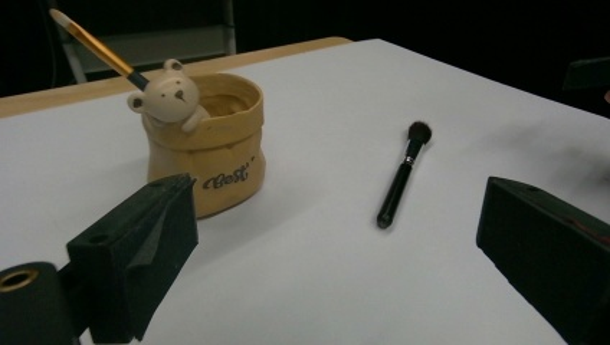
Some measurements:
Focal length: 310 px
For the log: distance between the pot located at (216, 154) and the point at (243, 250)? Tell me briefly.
Around 6.4 cm.
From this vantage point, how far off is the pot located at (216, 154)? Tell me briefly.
19.2 cm.
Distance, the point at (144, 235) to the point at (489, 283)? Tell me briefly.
Just about 21.1 cm.
